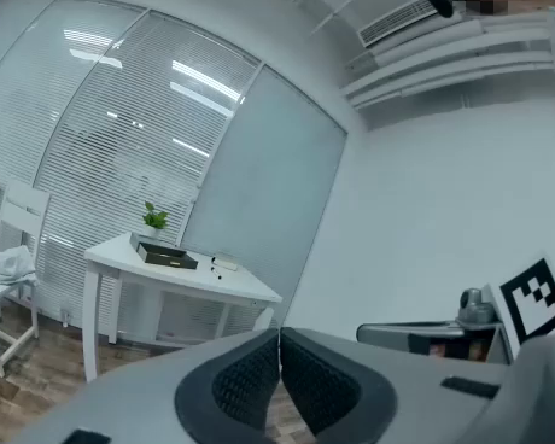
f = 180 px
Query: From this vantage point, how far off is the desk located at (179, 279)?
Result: approx. 0.58 meters
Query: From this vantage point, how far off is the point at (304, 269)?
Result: approx. 1.67 meters
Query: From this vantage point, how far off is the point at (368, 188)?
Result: approx. 1.73 meters
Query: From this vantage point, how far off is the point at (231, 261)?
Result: approx. 1.09 meters
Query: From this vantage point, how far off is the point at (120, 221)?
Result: approx. 0.94 meters
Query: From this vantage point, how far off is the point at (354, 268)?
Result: approx. 1.47 meters
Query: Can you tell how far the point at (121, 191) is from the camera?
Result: approx. 0.93 meters
